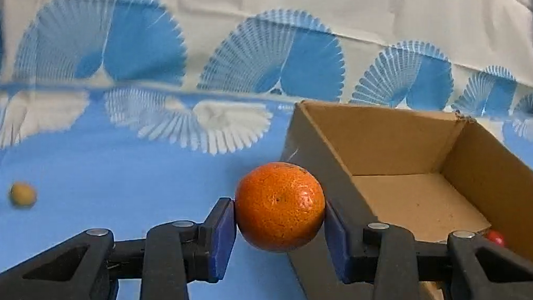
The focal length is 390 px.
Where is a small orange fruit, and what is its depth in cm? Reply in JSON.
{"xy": [280, 202], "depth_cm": 14.1}
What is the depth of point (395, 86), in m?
0.800
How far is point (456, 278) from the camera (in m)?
0.079
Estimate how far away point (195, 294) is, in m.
0.333
